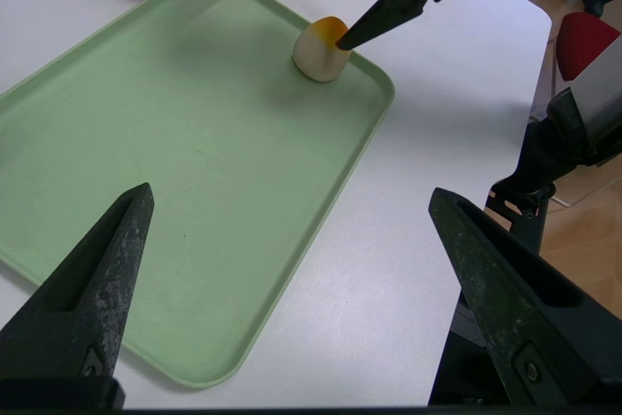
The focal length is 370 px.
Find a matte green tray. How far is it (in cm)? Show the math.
Position in the image: (176, 106)
Edge pixels: (46, 66), (308, 245)
Size in pixels = sqrt((308 - 46)^2 + (245 - 66)^2) = 317 px
Real size: about 27.1 cm
Depth = focal length * real size / size in pixels = 370 * 27.1 / 317 = 31.6 cm
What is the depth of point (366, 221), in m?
0.339
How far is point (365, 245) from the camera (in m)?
0.328
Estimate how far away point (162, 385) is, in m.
0.244
